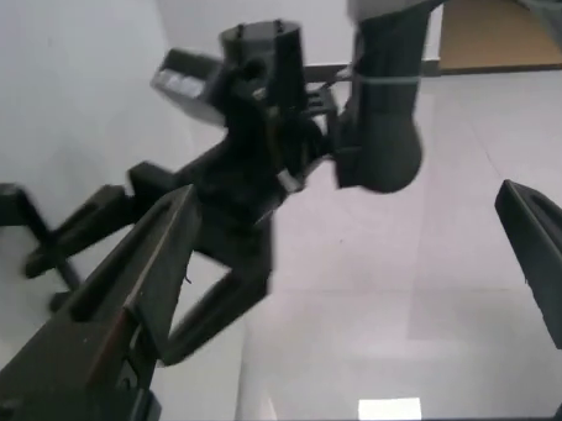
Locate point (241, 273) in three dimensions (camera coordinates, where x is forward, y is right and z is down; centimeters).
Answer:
(22.3, -2.1, 3.4)

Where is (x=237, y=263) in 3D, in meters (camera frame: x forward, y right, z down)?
(0.227, -0.023, 0.030)

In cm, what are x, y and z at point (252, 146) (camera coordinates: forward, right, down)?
(24.1, -1.6, -3.8)

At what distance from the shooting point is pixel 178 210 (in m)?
0.112

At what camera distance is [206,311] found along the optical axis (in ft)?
0.704

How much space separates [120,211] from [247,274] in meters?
0.089

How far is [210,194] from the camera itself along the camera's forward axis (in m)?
0.238

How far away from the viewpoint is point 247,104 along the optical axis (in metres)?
0.217

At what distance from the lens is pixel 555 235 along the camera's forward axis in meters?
0.089

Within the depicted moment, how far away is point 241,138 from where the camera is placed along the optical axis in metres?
0.239

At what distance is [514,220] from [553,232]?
17mm

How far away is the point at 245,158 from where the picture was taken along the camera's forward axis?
24.7 centimetres

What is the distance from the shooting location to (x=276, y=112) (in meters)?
0.236

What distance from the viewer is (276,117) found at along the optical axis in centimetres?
23.6

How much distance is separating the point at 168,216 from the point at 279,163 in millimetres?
148
